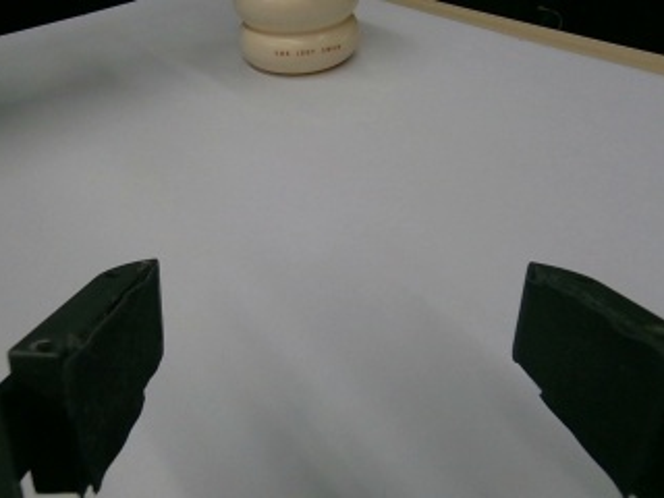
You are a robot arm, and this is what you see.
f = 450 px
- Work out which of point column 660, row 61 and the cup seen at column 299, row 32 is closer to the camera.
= cup seen at column 299, row 32
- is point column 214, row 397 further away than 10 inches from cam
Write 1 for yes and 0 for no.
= 0
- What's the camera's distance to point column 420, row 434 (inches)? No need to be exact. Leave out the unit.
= 6
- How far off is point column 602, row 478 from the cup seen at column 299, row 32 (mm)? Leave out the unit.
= 324
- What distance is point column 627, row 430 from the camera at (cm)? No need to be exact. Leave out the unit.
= 7
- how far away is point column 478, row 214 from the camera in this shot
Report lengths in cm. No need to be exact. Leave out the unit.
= 24
